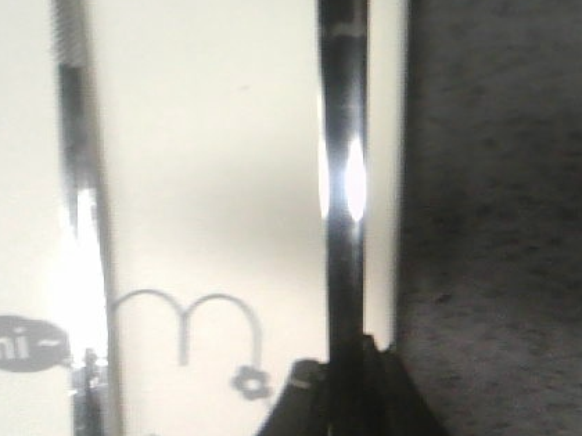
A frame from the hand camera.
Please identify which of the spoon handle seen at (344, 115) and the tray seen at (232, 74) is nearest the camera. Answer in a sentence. Depth-wise, of the spoon handle seen at (344, 115) and the tray seen at (232, 74), the nearer is the spoon handle.
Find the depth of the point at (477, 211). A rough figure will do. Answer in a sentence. The camera is separated from the point at (477, 211) by 195 millimeters.
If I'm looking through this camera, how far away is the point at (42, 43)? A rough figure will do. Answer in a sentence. Seen from the camera, the point at (42, 43) lies at a depth of 204 millimeters.
